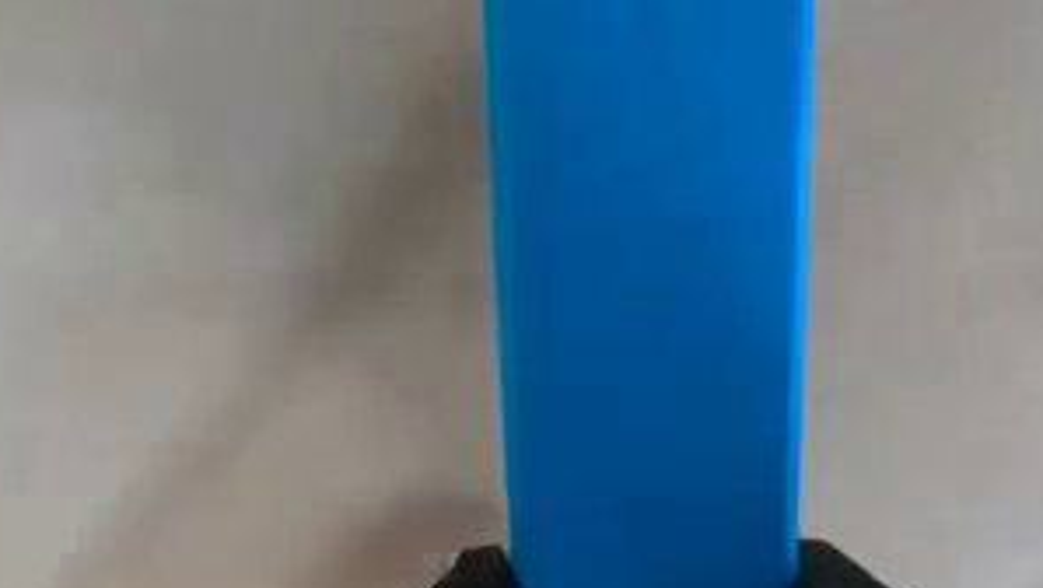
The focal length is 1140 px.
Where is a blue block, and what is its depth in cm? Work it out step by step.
Pixel: (652, 19)
Endpoints: (502, 357), (803, 357)
Span in pixels = 803 - 502 = 301 px
Actual span: about 2.3 cm
Depth = focal length * actual span / span in pixels = 1140 * 2.3 / 301 = 8.7 cm
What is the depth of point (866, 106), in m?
0.126
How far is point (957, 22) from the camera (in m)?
0.124
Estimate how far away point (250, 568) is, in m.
0.137
